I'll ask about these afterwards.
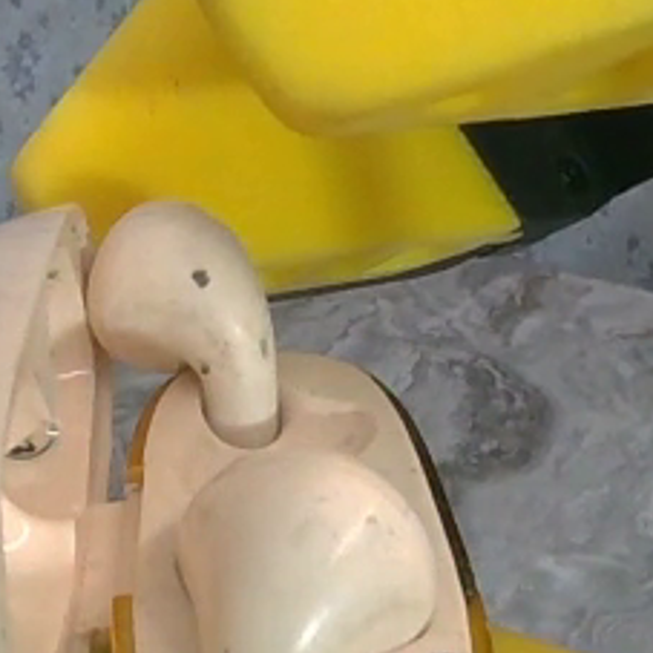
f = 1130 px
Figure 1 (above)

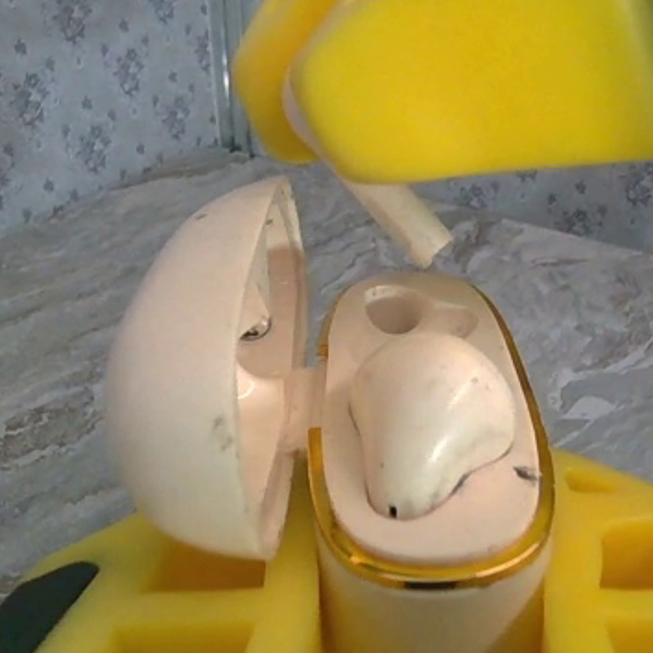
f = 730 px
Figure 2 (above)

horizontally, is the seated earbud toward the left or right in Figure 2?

right

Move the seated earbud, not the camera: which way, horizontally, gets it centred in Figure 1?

right

